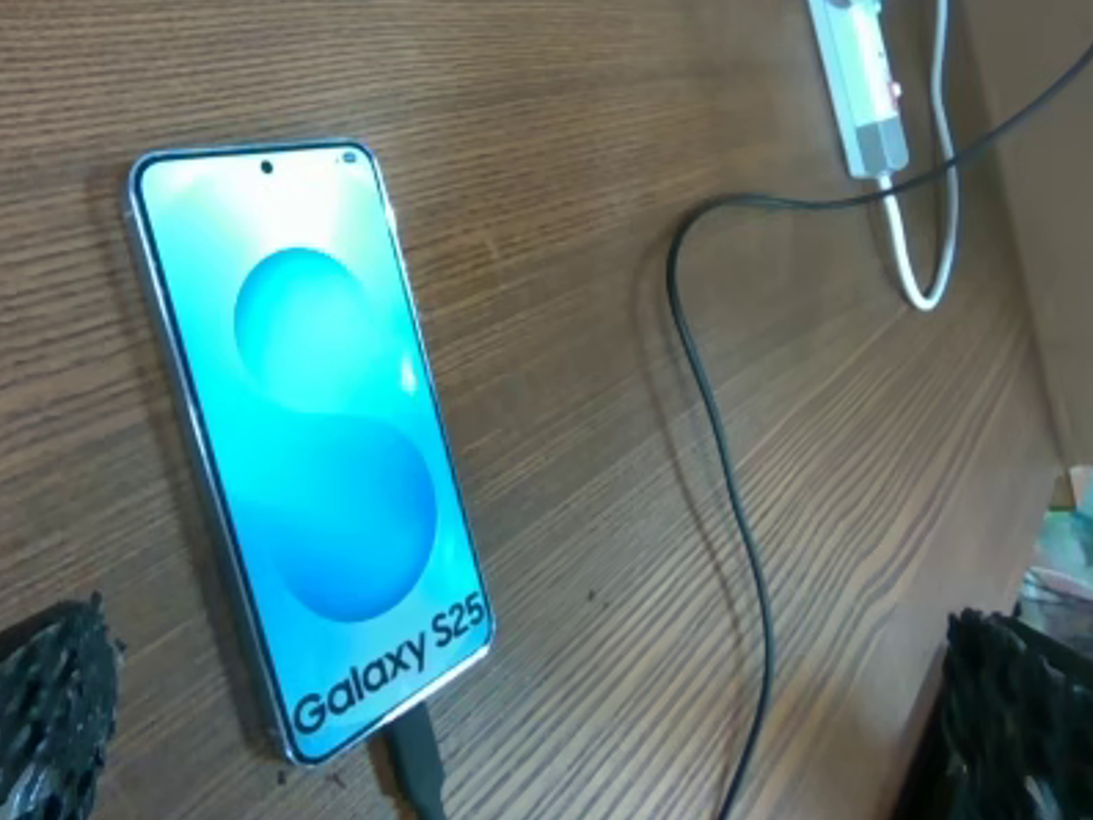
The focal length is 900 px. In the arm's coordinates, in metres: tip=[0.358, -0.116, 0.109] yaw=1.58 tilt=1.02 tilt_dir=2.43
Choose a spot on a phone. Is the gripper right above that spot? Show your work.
Phone: at (312, 474)
Going straight down, the gripper lands at: (74, 601)
Offset right in the image ≈ 0.049 m
Offset up in the image ≈ 0.029 m
Image right, in the arm's axes = (cos(yaw), sin(yaw)) = (cos(1.58), sin(1.58)) = (-0.009, 1.000)
Image up, in the arm's axes = (-sin(yaw), cos(yaw)) = (-1.000, -0.009)
Move = offset right * image right + offset up * image up = 0.049 * (-0.009, 1.000) + 0.029 * (-1.000, -0.009) = (-0.029, 0.049) m
Goal = tip + move = (0.358, -0.116) + (-0.029, 0.049) = (0.329, -0.067) m
Length of the move = sqrt((-0.029)^2 + 0.049^2) = 0.057 m
Lined up (within 0.02 m)? 0.057 >= 0.02, so no
